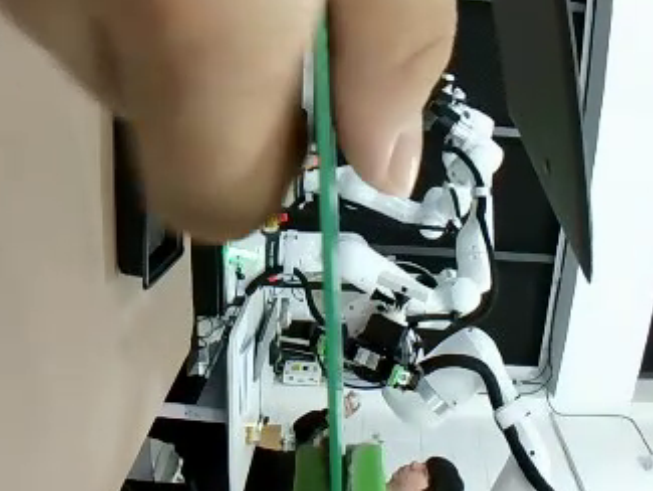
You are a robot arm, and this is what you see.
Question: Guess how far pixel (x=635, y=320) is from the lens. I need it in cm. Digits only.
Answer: 467

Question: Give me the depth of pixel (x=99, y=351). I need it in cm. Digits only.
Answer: 59

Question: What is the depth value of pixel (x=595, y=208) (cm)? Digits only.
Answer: 442

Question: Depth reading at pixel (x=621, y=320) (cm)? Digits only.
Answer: 467

